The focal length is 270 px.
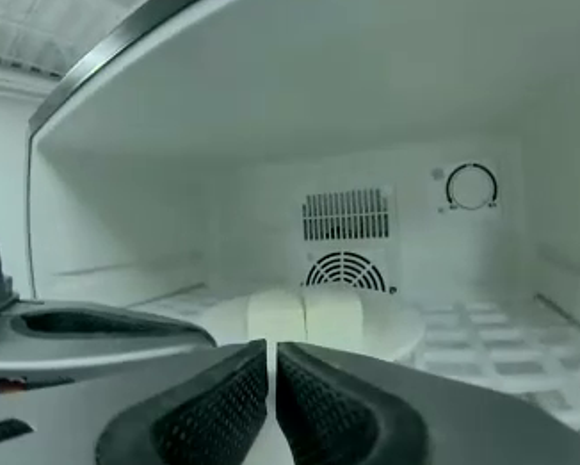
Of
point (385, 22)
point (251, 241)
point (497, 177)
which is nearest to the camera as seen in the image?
point (385, 22)

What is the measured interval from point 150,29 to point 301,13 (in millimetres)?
73

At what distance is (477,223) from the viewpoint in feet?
0.793

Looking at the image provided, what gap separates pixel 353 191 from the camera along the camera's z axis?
287mm

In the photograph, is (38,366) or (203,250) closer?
(38,366)

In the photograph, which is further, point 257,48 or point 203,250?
point 203,250

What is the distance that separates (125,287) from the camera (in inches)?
9.94

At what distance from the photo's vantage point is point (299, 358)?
93 millimetres

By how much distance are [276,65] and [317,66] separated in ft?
0.071

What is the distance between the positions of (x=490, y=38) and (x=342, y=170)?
7.88 inches

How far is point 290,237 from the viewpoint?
12.66 inches

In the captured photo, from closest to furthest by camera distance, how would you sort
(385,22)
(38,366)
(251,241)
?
(38,366) → (385,22) → (251,241)

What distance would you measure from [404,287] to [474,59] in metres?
0.221

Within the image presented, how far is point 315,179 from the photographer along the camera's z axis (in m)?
0.302

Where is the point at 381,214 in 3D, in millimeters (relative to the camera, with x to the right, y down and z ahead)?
(97, -18, 279)

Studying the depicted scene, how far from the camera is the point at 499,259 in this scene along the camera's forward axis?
0.236 metres

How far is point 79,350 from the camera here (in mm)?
81

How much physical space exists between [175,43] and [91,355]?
0.136 meters

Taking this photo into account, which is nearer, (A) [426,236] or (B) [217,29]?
(B) [217,29]

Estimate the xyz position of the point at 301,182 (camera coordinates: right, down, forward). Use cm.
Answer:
(1.4, -5.8, 30.9)

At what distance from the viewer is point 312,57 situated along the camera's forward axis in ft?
0.390

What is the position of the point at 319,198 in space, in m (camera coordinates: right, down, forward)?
(0.034, -0.038, 0.303)
